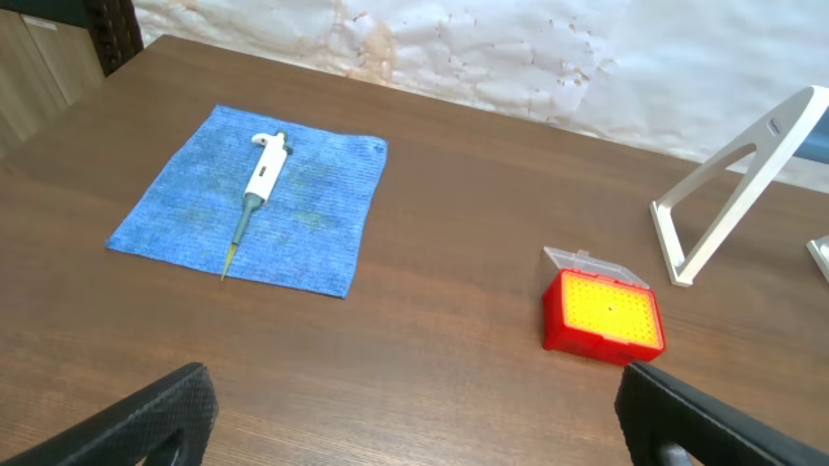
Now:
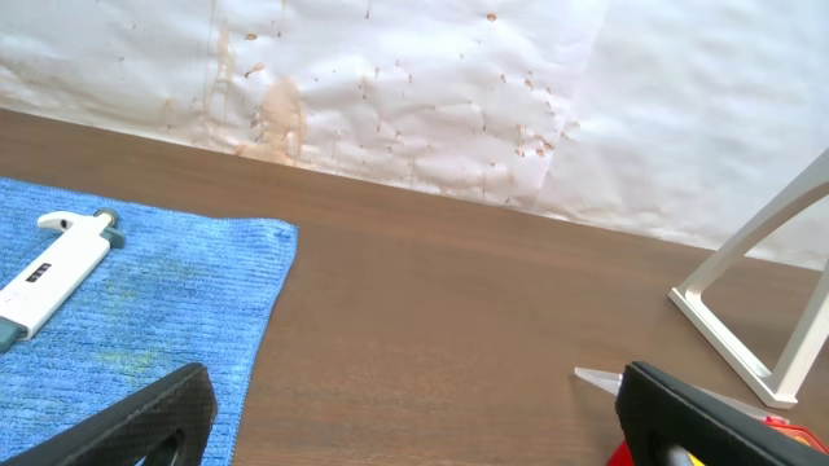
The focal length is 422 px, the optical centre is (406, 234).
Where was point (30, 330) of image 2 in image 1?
[265, 200]
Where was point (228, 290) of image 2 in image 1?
[349, 183]
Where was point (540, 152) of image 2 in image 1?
[578, 82]
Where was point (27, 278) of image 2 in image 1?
[259, 174]
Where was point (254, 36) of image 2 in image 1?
out of view
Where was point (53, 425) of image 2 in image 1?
[285, 242]
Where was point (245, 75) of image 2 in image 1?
[353, 20]
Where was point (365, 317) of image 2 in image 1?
[424, 205]
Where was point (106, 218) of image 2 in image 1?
[282, 135]
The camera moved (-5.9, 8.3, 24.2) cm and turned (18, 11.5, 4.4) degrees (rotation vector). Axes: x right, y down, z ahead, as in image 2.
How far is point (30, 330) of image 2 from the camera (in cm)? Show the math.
In image 1: (265, 200)
Lens distortion: small
Corrected for the turn = (265, 200) rotated by (-18, -11.5, -4.4) degrees = (159, 354)
Parallax in x = 159 - 30 = 129 px
Pixels from centre = 159 - 406 = -247 px
Depth = (focal length · move right - pixels from centre · move ahead) / parallax = (422 · (-5.9) - (-247) · 24.2) / 129 = (-2489.8 - (-5977.4)) / 129 = 3487.6 / 129 = 27.0 cm
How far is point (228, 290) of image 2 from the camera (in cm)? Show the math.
In image 1: (349, 183)
Lens distortion: small
Corrected for the turn = (349, 183) rotated by (-18, -11.5, -4.4) degrees = (258, 326)
Parallax in y = 326 - 290 = 36 px
Pixels from centre = 326 - 234 = 92 px
Depth = (focal length · move down - pixels from centre · move ahead) / parallax = (422 · 8.3 - 92 · 24.2) / 36 = (3502.6 - 2226.4) / 36 = 1276.2 / 36 = 35.5 cm
